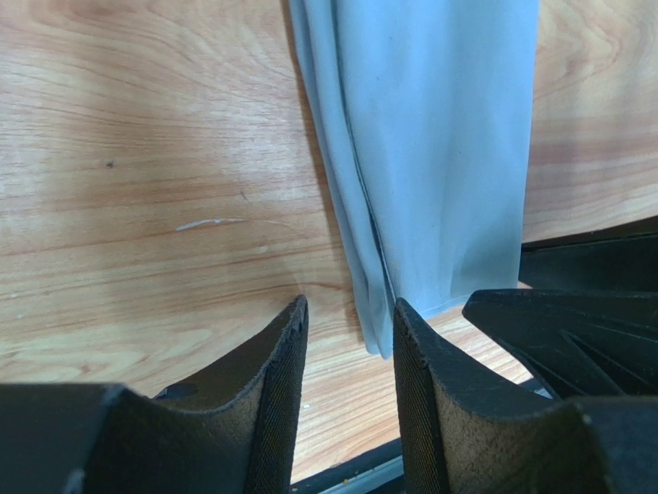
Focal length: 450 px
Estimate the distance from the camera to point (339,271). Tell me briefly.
Somewhere near 15.6 cm.
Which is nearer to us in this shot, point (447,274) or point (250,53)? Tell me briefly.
Point (250,53), it seems.
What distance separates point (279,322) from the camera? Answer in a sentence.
That's 12.2 cm.
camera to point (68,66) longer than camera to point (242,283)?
No
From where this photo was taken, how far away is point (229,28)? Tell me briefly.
11.5 cm from the camera.
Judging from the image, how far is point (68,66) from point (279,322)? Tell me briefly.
Estimated: 7.8 cm.
